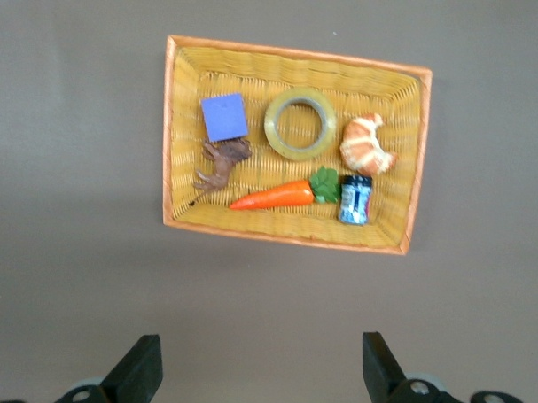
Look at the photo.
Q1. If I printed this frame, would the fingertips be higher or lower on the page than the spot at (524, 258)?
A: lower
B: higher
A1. A: lower

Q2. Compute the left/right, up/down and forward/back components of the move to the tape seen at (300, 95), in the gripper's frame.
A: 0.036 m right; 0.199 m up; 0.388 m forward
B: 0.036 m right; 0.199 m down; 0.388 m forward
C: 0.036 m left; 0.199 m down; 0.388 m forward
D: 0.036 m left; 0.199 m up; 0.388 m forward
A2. A: 0.036 m right; 0.199 m up; 0.388 m forward

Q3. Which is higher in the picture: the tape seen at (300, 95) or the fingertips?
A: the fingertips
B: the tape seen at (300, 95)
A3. B: the tape seen at (300, 95)

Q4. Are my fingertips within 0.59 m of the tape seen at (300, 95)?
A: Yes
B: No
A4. A: Yes

